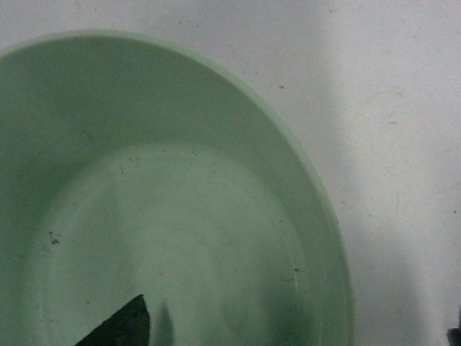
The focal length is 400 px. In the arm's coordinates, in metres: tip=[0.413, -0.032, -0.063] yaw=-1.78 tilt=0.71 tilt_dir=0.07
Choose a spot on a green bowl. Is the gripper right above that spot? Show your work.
Green bowl: pixel (115, 170)
Going straight down, the gripper lands at: (309, 309)
Gap right in the image ≈ -0.062 m
Gap up in the image ≈ 0.043 m
Image right, in the arm's axes = (cos(yaw), sin(yaw)) = (cos(-1.78), sin(-1.78)) = (-0.208, -0.978)
Image up, in the arm's axes = (-sin(yaw), cos(yaw)) = (0.978, -0.208)
Move = gap right · image right + gap up · image up = -0.062 · (-0.208, -0.978) + 0.043 · (0.978, -0.208) = (0.055, 0.052) m
Target = tip + move = (0.413, -0.032) + (0.055, 0.052) = (0.468, 0.020) m
Distance to move = √(0.055² + 0.052²) = 0.076 m
Lined up (within 0.02 m)? 0.076 ≥ 0.02, so no
